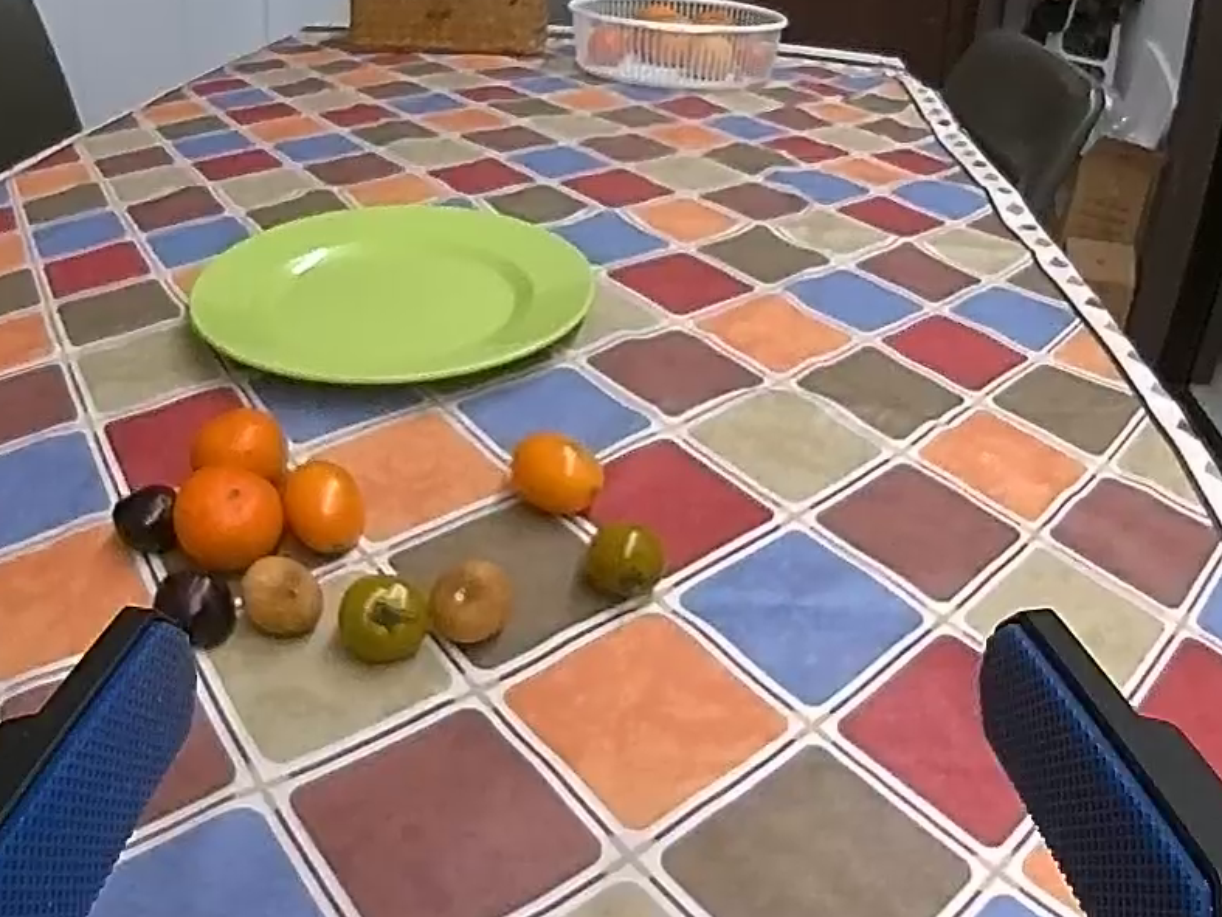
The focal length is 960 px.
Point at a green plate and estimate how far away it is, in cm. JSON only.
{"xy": [380, 292], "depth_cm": 53.0}
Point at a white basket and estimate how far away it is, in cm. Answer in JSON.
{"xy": [647, 41], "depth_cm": 100.2}
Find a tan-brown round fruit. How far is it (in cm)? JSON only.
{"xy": [475, 593], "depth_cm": 29.7}
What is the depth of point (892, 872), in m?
0.226
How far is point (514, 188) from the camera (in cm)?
70.6
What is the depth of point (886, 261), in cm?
62.0
